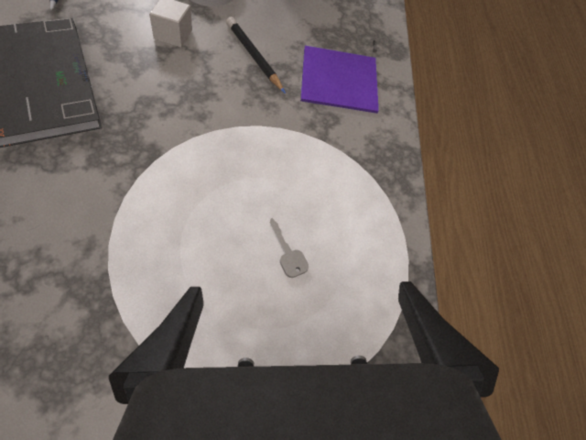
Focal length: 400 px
Prompt: How far from the camera would you say the key at (289, 256) is? Give it in m. Reply in plain English.
Response: Its depth is about 0.319 m.

Prompt: Okay, the pencil at (254, 52) versus the point at (337, 328): which one's closer to the camera? Reply in plain English.
Response: The point at (337, 328), I think.

Prompt: distance from camera to the plate at (239, 253)? Give it in m. Reply in plain English.
Response: I'd estimate 0.317 m.

Prompt: How far is the plate at (239, 253) to the key at (289, 256)? Give it in m. Reply in plain English.
Response: It comes to 0.040 m.

Prompt: How far is the point at (241, 205) from where the picture was taken? Give it in m. Reply in plain English.
Response: Depth: 0.338 m.

Prompt: Check which of the point at (180, 31) and the point at (55, 94) is farther from the camera. Reply in plain English.
Response: The point at (180, 31) is the farther one.

Prompt: What's the range from the camera to the tile at (340, 80)? Give it in m. Reply in plain English.
Response: 0.430 m.

Prompt: At what distance from the camera does the cube at (171, 22) appear? Give it in m. Reply in plain English.
Response: The cube at (171, 22) sits about 0.398 m away.

